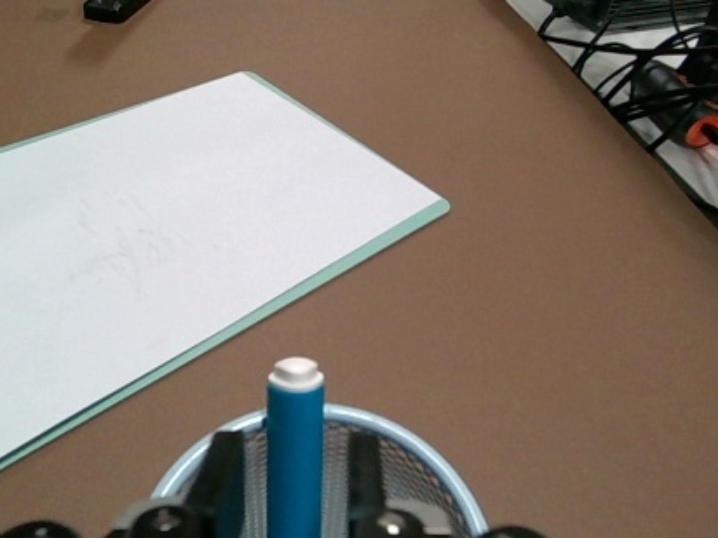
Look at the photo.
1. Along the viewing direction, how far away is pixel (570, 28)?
roughly 698 millimetres
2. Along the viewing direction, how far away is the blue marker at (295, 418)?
roughly 174 millimetres
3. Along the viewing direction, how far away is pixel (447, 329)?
roughly 358 millimetres
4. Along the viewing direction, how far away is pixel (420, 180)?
roughly 455 millimetres
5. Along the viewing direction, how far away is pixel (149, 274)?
roughly 360 millimetres
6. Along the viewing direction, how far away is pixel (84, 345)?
roughly 322 millimetres
